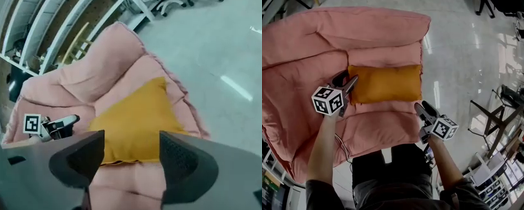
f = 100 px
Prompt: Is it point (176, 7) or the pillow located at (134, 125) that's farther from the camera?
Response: point (176, 7)

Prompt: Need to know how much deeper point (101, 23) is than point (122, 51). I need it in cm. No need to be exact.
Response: approximately 76 centimeters

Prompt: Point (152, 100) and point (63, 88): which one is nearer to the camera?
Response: point (152, 100)

